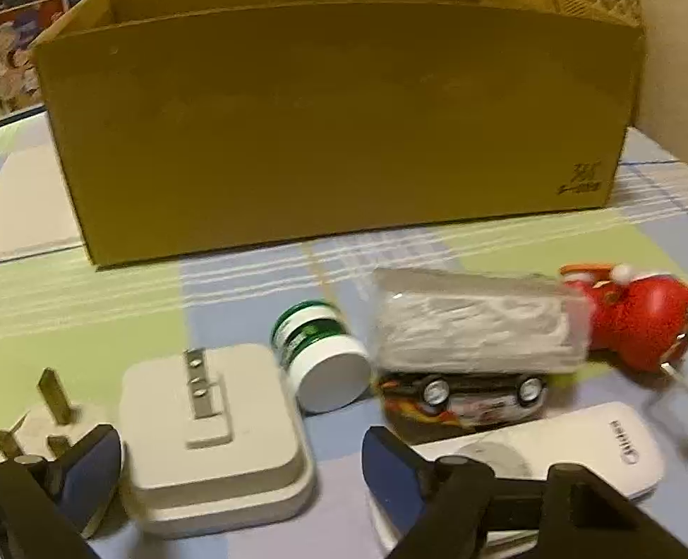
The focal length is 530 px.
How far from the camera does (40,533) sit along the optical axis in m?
0.063

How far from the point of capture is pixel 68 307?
0.238 metres

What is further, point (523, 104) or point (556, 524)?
point (523, 104)

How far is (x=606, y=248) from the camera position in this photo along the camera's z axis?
0.296 metres

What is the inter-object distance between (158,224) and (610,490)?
0.233 metres

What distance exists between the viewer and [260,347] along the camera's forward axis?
0.185m

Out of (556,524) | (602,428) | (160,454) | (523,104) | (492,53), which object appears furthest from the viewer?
(523,104)

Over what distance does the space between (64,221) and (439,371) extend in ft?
0.825

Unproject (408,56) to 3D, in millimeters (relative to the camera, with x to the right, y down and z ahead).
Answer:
(33, -104, 231)

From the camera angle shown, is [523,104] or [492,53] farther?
[523,104]

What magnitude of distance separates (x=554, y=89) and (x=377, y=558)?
0.246 meters

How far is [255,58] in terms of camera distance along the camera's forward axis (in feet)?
0.700

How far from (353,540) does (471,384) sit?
0.213 ft

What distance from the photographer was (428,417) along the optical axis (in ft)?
0.568

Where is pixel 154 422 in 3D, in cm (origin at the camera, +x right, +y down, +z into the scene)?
(-5.9, 4.6, 15.5)

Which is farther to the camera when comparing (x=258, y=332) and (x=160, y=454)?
(x=258, y=332)

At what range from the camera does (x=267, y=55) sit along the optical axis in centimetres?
21.5

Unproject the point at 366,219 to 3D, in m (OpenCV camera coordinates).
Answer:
(0.013, -0.033, 0.288)

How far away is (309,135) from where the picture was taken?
0.807 feet

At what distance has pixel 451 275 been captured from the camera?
214mm

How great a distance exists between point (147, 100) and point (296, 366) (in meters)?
0.133

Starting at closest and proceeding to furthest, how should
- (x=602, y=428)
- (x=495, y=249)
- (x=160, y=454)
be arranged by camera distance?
(x=160, y=454), (x=602, y=428), (x=495, y=249)

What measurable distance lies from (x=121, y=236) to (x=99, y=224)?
0.53 inches
